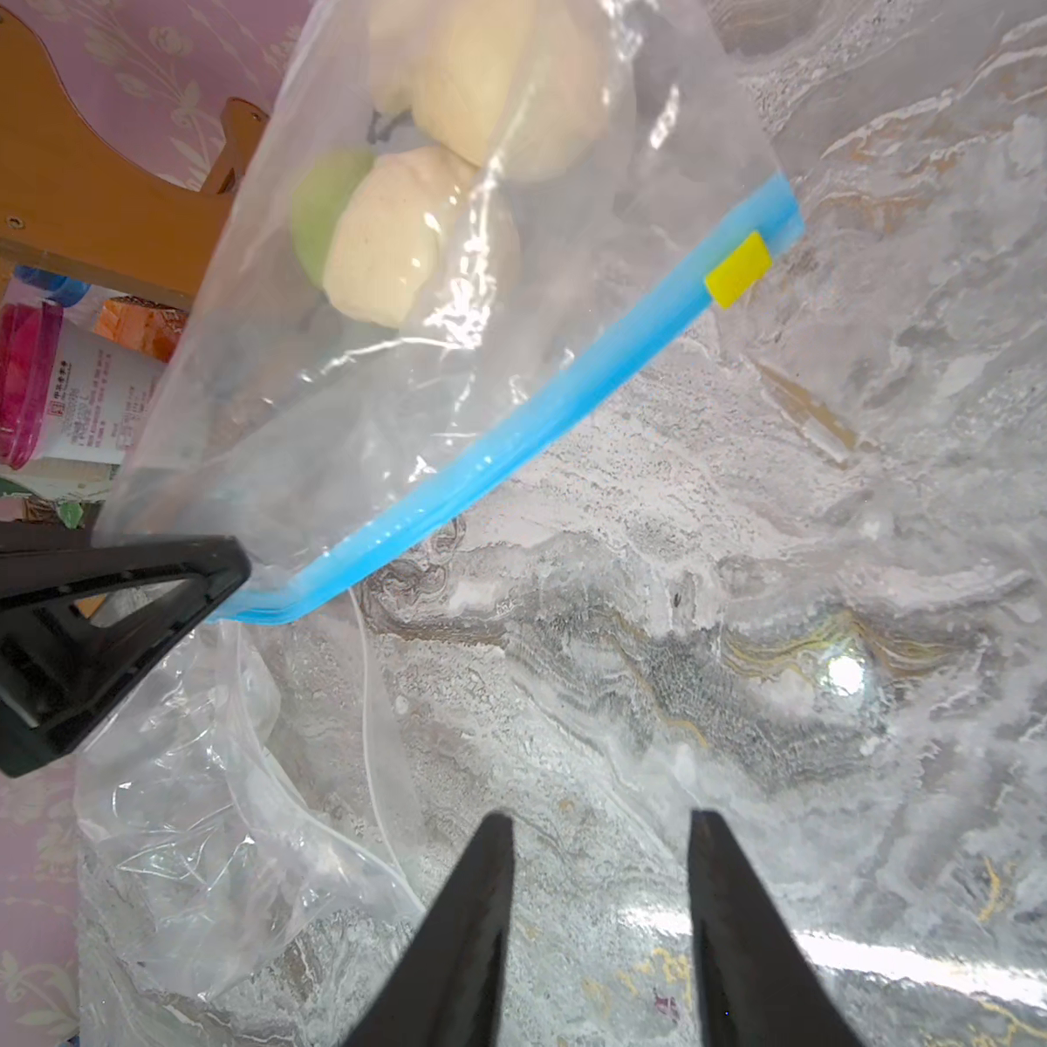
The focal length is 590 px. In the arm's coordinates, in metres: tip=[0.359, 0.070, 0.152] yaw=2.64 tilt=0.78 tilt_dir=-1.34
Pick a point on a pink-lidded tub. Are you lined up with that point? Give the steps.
Pink-lidded tub: pixel (62, 390)
Going straight down, the gripper lands at: (814, 696)
Offset right in the picture: about -0.402 m
Offset up in the picture: about 0.138 m
Picture right, in the arm's axes = (cos(yaw), sin(yaw)) = (cos(2.64), sin(2.64)) = (-0.877, 0.481)
Picture up, in the arm's axes = (-sin(yaw), cos(yaw)) = (-0.481, -0.877)
Move = offset right * picture right + offset up * picture up = -0.402 * (-0.877, 0.481) + 0.138 * (-0.481, -0.877) = (0.286, -0.314) m
New position = tip + move = (0.359, 0.070) + (0.286, -0.314) = (0.645, -0.244) m
Distance to move = sqrt(0.286^2 + (-0.314)^2) = 0.425 m
Lined up (within 0.02 m)? 0.425 >= 0.02, so no
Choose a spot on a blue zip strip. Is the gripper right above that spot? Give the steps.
Blue zip strip: pixel (283, 608)
Going straight down, the gripper lands at: (814, 696)
Offset right in the picture: about -0.169 m
Offset up in the picture: about 0.027 m
Picture right, in the arm's axes = (cos(yaw), sin(yaw)) = (cos(2.64), sin(2.64)) = (-0.877, 0.481)
Picture up, in the arm's axes = (-sin(yaw), cos(yaw)) = (-0.481, -0.877)
Move = offset right * picture right + offset up * picture up = -0.169 * (-0.877, 0.481) + 0.027 * (-0.481, -0.877) = (0.135, -0.105) m
New position = tip + move = (0.359, 0.070) + (0.135, -0.105) = (0.494, -0.035) m
Distance to move = sqrt(0.135^2 + (-0.105)^2) = 0.171 m
Lined up (within 0.02 m)? 0.171 >= 0.02, so no
